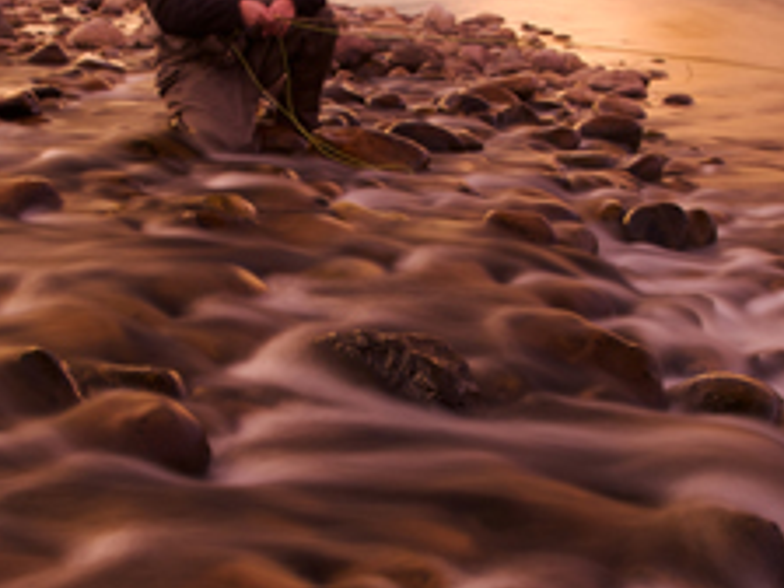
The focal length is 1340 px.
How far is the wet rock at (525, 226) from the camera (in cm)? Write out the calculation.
Edge pixels: (485, 217), (555, 238)
Actual size ≈ 31.4 cm
Size in the image = sqrt((555 - 485)^2 + (238 - 217)^2) = 73 px
Depth = focal length * actual size / size in the image = 1340 * 31.4 / 73 = 576.4 cm
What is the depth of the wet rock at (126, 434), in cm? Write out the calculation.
Edge pixels: (60, 414), (211, 453)
Actual size ≈ 38.9 cm
Size in the image = sqrt((211 - 60)^2 + (453 - 414)^2) = 156 px
Depth = focal length * actual size / size in the image = 1340 * 38.9 / 156 = 334.1 cm
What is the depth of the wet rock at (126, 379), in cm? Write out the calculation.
Edge pixels: (72, 377), (183, 380)
Actual size ≈ 31.3 cm
Size in the image = sqrt((183 - 72)^2 + (380 - 377)^2) = 111 px
Depth = focal length * actual size / size in the image = 1340 * 31.3 / 111 = 377.9 cm
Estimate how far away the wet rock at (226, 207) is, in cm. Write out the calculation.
Edge pixels: (186, 209), (256, 209)
Actual size ≈ 30.0 cm
Size in the image = 256 - 186 = 70 px
Depth = focal length * actual size / size in the image = 1340 * 30.0 / 70 = 574.3 cm
